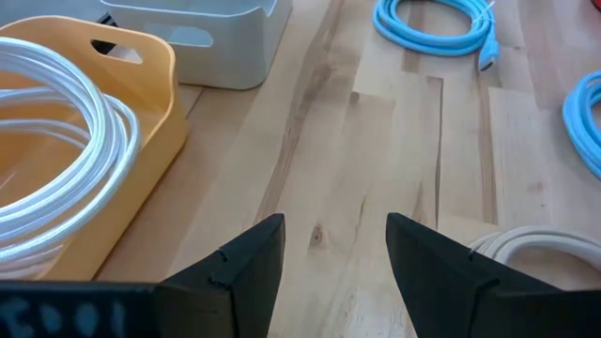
How far away does the spot at (527,228) sit from the point where this was shot, in inches? Roughly is fine. 9 inches
Is the spot at (428,207) more remote from the camera than the spot at (421,36)? (Y/N) N
Which sits further from the lens, the spot at (77,291) or the white coil near (56,141)? the white coil near (56,141)
how much deeper in the frame is the spot at (577,65) than the spot at (84,85)
[inches] Roughly is fine. 5 inches
Is the spot at (51,185) less than 10 inches from the camera? (Y/N) Y
Any idea how far the spot at (428,207) is from the white coil near (56,141), in inches? Roughly is fine. 13 inches
